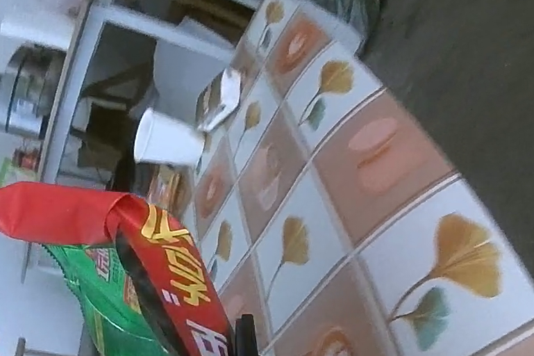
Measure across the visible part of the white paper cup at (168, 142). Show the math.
Physical size: about 6.2 cm
Edges: (164, 162), (175, 118)
Size in the image = sqrt((175 - 164)^2 + (162 - 118)^2) = 45 px
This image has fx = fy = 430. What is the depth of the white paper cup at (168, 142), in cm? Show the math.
Depth = focal length * physical size / size in the image = 430 * 6.2 / 45 = 59.2 cm
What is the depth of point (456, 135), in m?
0.736
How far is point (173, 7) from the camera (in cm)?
163.9
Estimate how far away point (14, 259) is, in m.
2.160
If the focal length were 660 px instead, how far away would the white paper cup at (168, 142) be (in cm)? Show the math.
Depth = focal length * physical size / size in the image = 660 * 6.2 / 45 = 90.9 cm
